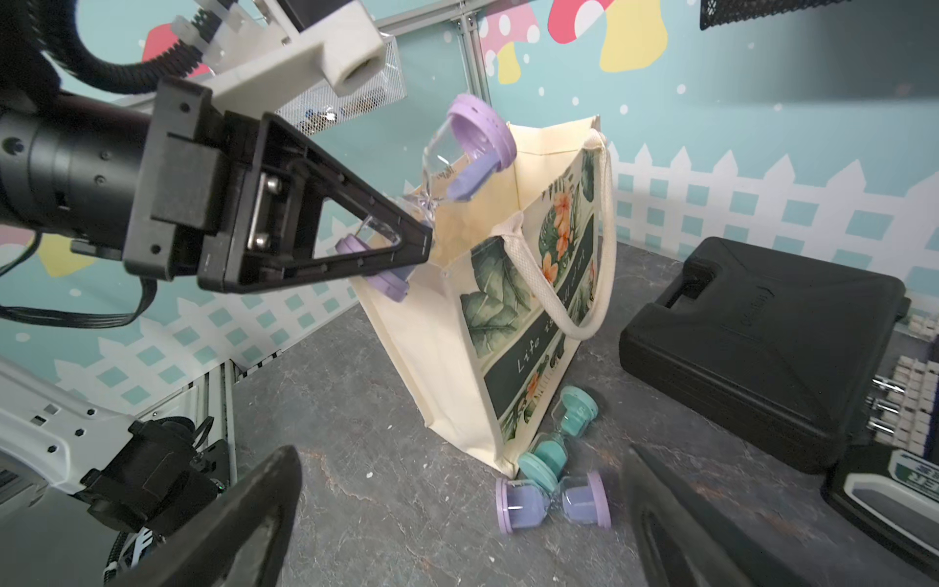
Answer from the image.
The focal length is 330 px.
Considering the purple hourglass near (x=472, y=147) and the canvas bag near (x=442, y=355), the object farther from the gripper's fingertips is the canvas bag.
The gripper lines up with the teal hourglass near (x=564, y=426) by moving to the right.
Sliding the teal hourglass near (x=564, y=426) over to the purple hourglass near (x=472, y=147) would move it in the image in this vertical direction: up.
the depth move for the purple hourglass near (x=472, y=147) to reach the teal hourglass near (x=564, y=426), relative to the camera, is farther
